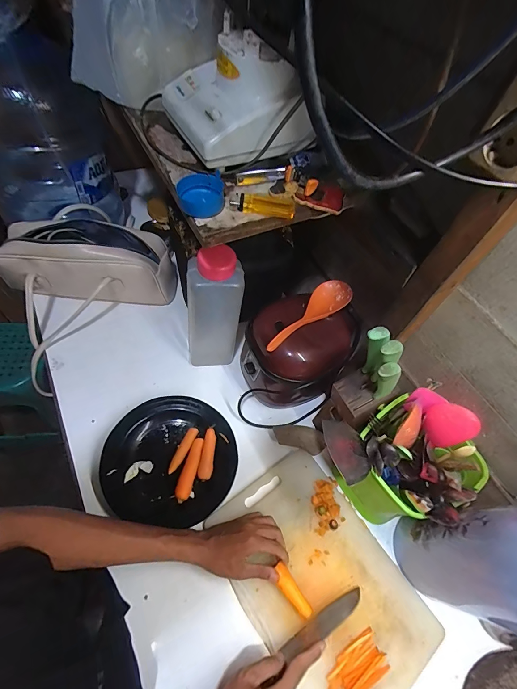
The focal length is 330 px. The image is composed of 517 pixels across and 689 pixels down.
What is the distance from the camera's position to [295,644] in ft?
1.459

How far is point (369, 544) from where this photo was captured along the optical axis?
0.567 meters

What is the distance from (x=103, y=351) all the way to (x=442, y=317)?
66.4 centimetres

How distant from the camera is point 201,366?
714 millimetres

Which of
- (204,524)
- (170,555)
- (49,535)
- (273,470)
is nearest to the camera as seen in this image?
(49,535)

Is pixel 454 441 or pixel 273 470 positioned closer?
pixel 454 441

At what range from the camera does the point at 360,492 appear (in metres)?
0.600

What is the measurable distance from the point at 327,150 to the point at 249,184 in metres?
0.313

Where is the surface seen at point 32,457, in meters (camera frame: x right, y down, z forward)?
(-0.857, 0.431, 1.241)

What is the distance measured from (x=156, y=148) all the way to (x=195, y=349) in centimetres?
36.5

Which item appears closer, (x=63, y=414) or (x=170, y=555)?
(x=170, y=555)

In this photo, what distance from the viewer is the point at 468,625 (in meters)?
0.512

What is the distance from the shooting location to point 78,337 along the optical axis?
726 mm

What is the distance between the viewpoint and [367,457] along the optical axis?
1.583ft

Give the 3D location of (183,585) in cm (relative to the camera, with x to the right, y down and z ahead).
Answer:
(-11.6, 37.1, 50.3)

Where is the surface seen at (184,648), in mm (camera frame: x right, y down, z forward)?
(-106, 435, 467)

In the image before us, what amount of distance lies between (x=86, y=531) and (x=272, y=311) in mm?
421

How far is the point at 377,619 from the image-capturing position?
0.501 metres

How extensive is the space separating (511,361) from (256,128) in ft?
1.436

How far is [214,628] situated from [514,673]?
1.425 feet

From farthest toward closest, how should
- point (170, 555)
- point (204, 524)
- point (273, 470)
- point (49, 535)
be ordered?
point (273, 470), point (204, 524), point (170, 555), point (49, 535)

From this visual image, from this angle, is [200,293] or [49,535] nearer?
[49,535]

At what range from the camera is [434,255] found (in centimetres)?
38.7
